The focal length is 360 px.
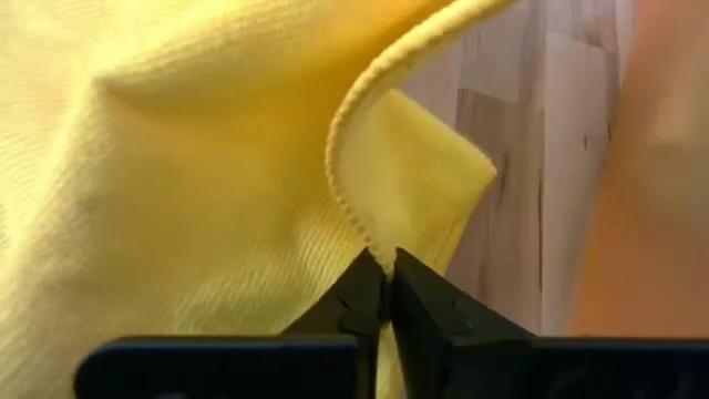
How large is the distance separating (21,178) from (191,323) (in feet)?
0.217

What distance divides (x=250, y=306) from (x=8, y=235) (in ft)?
0.231

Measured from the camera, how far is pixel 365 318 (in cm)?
6.3

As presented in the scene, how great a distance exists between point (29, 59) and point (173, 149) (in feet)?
0.184

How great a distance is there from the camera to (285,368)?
3.4cm

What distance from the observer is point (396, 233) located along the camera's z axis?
4.53 inches

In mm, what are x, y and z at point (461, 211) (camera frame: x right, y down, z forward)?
(37, 3, 129)

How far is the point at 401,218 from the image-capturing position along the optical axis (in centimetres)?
11.9

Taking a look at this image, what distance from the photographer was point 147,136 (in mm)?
110

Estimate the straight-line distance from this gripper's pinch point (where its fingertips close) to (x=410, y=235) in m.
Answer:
0.014

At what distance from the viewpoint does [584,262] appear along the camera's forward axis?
0.150 metres

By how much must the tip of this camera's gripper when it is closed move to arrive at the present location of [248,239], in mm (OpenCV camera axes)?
(-45, -7, 6)

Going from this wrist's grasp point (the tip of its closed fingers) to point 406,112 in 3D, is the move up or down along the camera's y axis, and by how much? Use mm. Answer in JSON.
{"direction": "up", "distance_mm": 51}

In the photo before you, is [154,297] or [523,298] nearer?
[154,297]

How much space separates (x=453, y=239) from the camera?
12.6 centimetres

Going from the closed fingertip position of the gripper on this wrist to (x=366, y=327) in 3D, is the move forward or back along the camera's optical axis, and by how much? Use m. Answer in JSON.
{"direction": "back", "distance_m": 0.050}

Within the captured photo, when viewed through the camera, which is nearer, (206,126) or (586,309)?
(206,126)

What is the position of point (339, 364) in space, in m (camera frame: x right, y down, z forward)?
(-0.002, 0.016, 0.034)

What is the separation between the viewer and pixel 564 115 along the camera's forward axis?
0.166 meters

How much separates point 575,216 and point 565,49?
0.086 m

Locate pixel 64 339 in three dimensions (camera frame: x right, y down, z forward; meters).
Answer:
(-0.078, 0.037, 0.095)

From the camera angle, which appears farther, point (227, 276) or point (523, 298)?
point (523, 298)

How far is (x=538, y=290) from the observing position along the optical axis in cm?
14.1

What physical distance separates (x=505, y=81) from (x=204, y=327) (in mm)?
156

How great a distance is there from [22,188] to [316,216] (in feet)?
0.285
